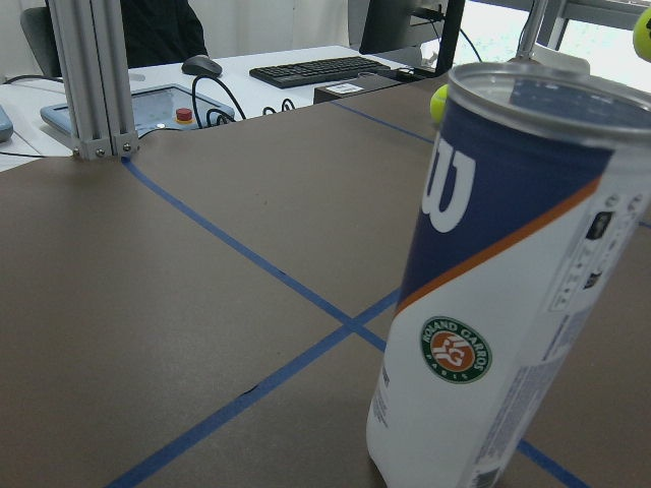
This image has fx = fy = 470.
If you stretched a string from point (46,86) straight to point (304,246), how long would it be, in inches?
It comes to 36.5 inches.
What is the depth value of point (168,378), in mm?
I'd estimate 303 millimetres.
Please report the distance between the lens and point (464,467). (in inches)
Estimated at 8.3 inches.
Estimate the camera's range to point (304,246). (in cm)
44.4 centimetres, roughly.
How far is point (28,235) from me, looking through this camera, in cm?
Roughly 41.6 centimetres.
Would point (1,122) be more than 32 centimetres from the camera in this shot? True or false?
true
